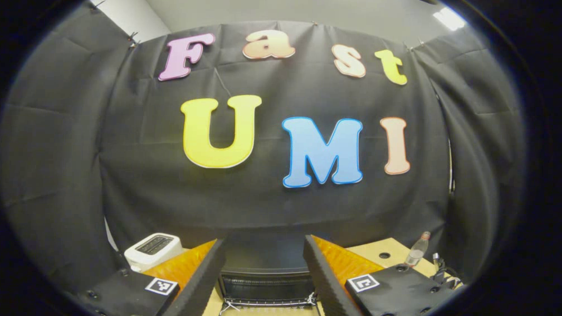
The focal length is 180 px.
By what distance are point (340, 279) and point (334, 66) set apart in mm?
915

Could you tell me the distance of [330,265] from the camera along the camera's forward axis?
9.7 centimetres

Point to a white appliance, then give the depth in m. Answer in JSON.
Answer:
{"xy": [153, 248], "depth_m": 0.398}

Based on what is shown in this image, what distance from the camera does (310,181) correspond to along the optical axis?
712 mm

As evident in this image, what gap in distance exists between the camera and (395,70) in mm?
783

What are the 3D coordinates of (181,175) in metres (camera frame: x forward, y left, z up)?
(0.656, 0.414, -0.082)

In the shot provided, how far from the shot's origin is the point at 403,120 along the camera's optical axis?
771mm

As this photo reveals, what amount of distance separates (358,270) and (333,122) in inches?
28.45

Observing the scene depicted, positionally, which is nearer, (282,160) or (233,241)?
(233,241)

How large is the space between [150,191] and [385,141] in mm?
1138

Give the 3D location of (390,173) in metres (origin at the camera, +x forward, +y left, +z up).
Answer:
(0.753, -0.543, -0.084)

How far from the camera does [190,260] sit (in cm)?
9.9

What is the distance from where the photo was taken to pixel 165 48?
66.5cm

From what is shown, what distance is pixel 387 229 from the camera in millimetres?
750

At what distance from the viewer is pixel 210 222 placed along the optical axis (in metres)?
0.667

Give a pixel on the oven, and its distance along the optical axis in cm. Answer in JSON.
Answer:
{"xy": [264, 284], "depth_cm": 41.2}

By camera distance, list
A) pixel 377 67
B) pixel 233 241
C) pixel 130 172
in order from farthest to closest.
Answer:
pixel 377 67, pixel 130 172, pixel 233 241

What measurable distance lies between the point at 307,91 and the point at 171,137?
2.082ft

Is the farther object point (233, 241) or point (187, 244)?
point (187, 244)
